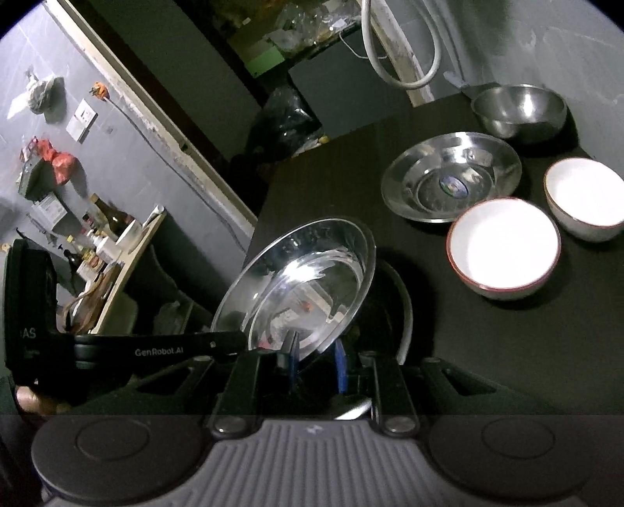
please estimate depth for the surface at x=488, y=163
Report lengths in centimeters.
25.7 centimeters
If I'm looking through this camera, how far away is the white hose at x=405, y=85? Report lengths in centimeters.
53.2 centimeters
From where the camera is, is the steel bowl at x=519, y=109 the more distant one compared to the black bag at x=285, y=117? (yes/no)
No
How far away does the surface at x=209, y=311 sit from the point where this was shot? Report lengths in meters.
1.283 meters
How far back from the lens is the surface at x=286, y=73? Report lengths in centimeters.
160.4 centimeters
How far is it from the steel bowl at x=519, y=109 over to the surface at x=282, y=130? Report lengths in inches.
61.2 inches
